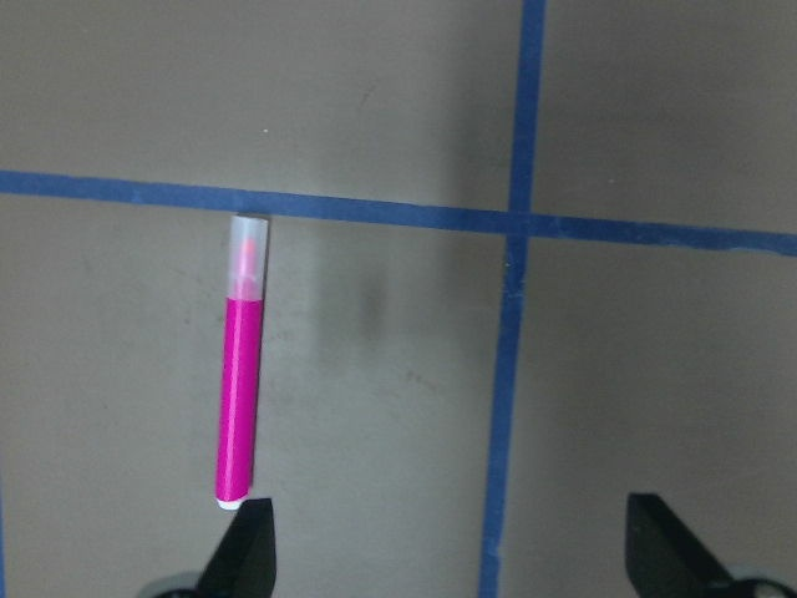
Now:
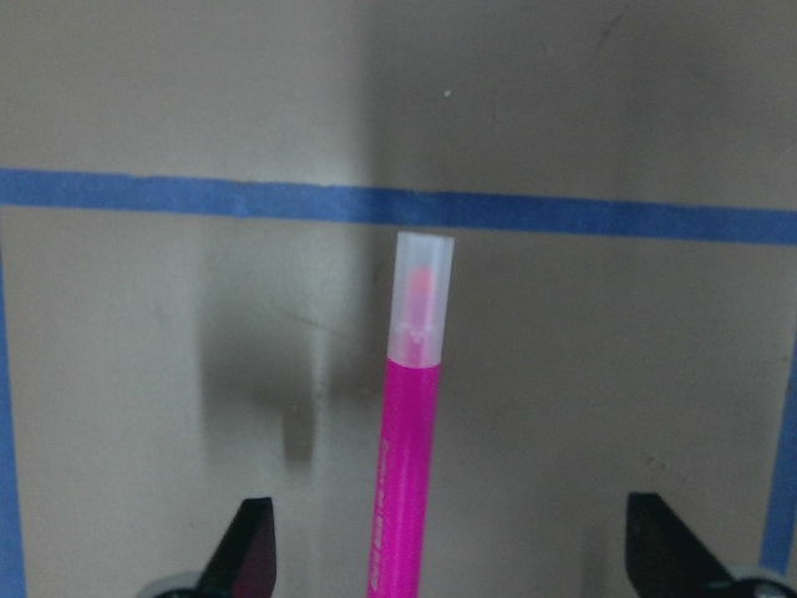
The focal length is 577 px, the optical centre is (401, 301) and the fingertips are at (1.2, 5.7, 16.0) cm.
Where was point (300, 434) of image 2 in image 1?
[175, 346]
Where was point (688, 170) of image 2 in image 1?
[420, 182]
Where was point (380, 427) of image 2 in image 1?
[224, 341]
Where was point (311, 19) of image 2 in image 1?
[180, 81]
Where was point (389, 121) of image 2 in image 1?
[229, 146]
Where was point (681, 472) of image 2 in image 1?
[430, 382]
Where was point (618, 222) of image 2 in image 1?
[378, 213]
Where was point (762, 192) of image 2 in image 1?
[470, 198]
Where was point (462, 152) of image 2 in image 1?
[275, 167]
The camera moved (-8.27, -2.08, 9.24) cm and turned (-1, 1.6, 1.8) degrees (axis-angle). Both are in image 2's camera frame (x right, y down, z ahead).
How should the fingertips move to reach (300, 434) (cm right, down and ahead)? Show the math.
Same point in image 1: (175, 346)
Lens distortion: small
With the camera's turn undone = (175, 346) rotated by (1, -1.6, -1.8) degrees = (158, 344)
Parallax in x = 158 - 300 = -142 px
Pixels from centre = 158 - 401 = -243 px
Depth = (focal length * move right - pixels from centre * move ahead) / parallax = (577 * (-8.27) - (-243) * 9.24) / (-142) = (-4771.79 - (-2245.32)) / (-142) = -2526.47 / (-142) = 17.8 cm
Right of the camera = (x - centre x) * depth / focal length = (300 - 401) * 17.8 / 577 = -3.1 cm
Down from the camera = (y - centre y) * depth / focal length = (434 - 301) * 17.8 / 577 = 4.1 cm
From the fingertips = (right, down, depth) - fingertips = (-3.1, 4.1, 17.8) - (1.2, 5.7, 16.0) = (-4.3, -1.6, 1.8) cm
Would closing now pinch that exact spot? no
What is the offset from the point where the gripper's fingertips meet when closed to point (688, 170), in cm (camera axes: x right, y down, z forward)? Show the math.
Same point in image 1: (420, 182)
Lens distortion: small
With the camera's turn undone = (420, 182) rotated by (1, -1.6, -1.8) degrees = (400, 171)
Parallax in x = 400 - 688 = -288 px
Pixels from centre = 400 - 401 = -1 px
Depth = (focal length * move right - pixels from centre * move ahead) / parallax = (577 * (-8.27) - (-1) * 9.24) / (-288) = (-4771.79 - (-9.24)) / (-288) = -4762.55 / (-288) = 16.5 cm
Right of the camera = (x - centre x) * depth / focal length = (688 - 401) * 16.5 / 577 = 8.2 cm
Down from the camera = (y - centre y) * depth / focal length = (170 - 301) * 16.5 / 577 = -3.7 cm
From the fingertips = (right, down, depth) - fingertips = (8.2, -3.7, 16.5) - (1.2, 5.7, 16.0) = (7.0, -9.4, 0.5) cm
Would closing now pinch that exact spot? no
